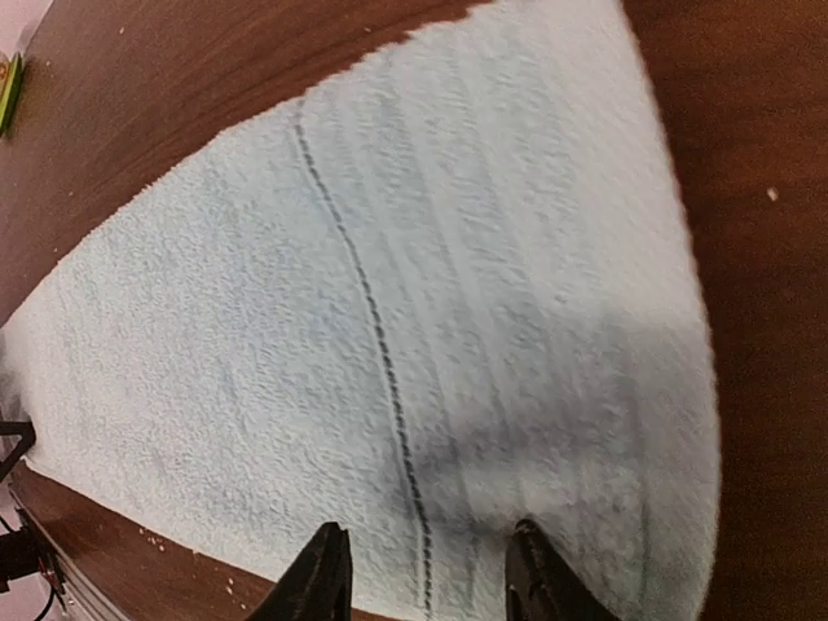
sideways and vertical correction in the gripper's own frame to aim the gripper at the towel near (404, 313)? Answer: left: 0.6 centimeters, up: 4.3 centimeters
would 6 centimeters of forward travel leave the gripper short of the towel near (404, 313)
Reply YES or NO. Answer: NO
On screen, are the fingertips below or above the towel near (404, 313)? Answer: below
